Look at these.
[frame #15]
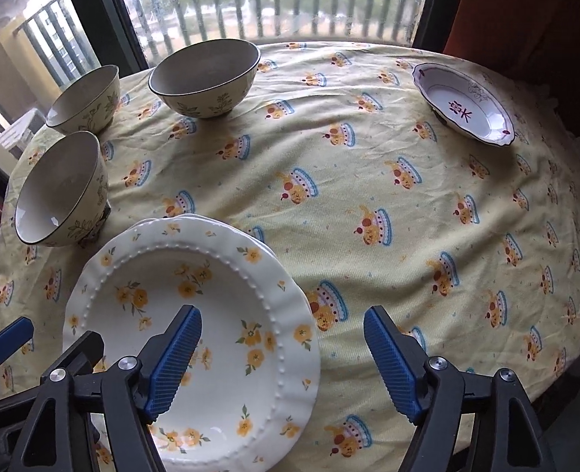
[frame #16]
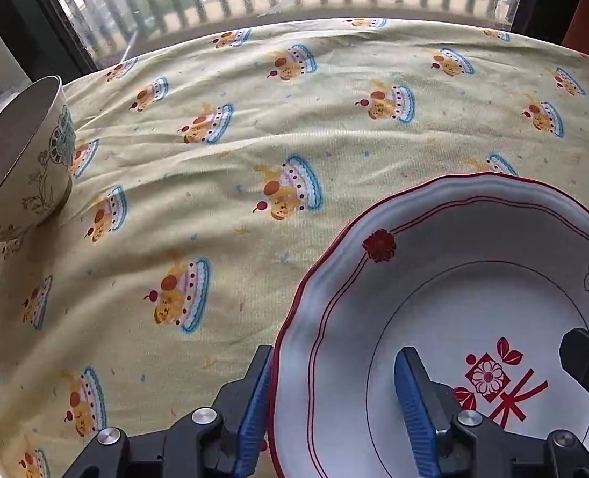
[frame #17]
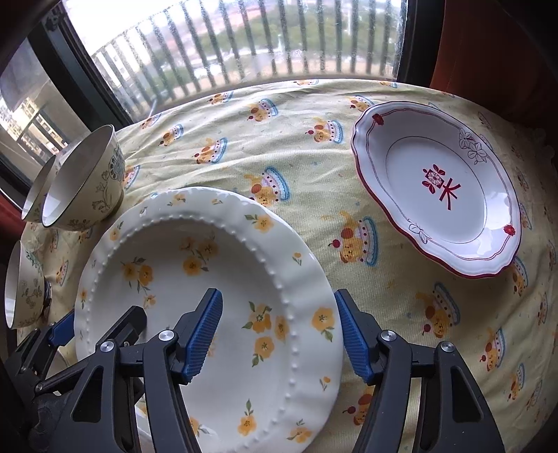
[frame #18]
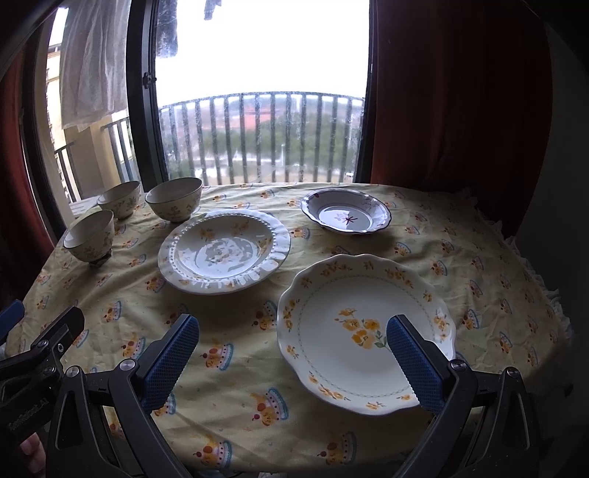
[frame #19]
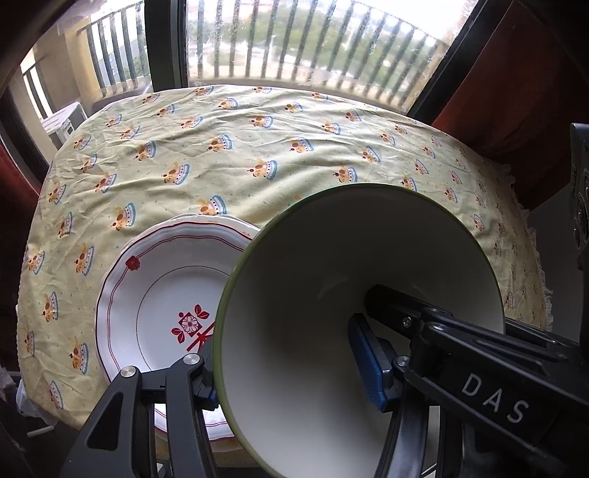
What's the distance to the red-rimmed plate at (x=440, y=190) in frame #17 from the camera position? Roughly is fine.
Somewhere near 0.14 m.
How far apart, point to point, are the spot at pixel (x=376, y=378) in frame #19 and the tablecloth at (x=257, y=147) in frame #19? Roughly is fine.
Roughly 0.31 m.
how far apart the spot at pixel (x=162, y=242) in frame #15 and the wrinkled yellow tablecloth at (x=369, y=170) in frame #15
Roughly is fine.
0.21 m
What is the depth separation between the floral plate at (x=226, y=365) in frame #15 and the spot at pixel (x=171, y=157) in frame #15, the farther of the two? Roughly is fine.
Something like 0.09 m.
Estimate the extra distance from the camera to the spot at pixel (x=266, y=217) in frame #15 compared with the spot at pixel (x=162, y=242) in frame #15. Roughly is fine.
By about 0.05 m.
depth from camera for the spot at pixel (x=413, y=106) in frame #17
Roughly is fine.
It's 0.15 m away.
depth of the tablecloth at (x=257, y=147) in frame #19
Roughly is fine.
Approximately 0.29 m.
